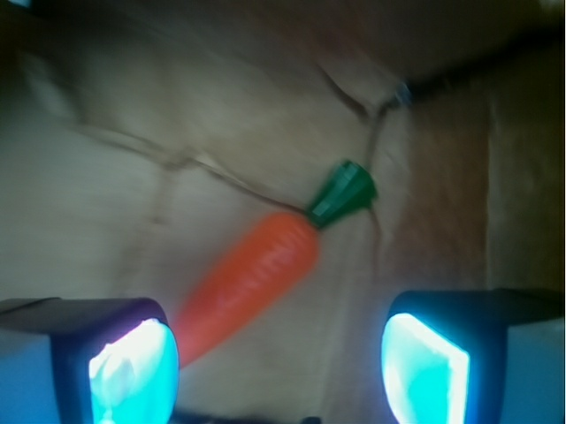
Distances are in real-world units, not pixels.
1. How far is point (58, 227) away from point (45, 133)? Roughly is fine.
4 cm
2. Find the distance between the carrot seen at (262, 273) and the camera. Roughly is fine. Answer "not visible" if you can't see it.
12 cm
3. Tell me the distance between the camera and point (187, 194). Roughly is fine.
13 cm
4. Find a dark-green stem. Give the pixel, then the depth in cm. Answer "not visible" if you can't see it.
(343, 192), 13 cm
